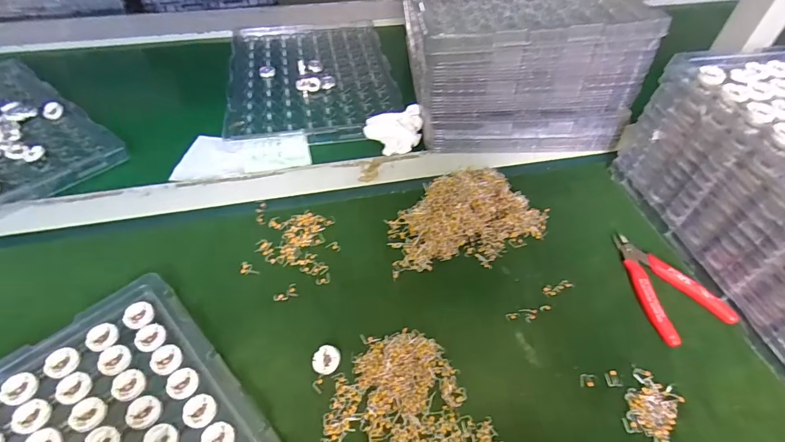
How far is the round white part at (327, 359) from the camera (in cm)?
36.1
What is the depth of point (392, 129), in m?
0.536
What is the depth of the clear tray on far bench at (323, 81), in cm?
68.2
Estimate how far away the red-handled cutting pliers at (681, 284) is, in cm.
42.4
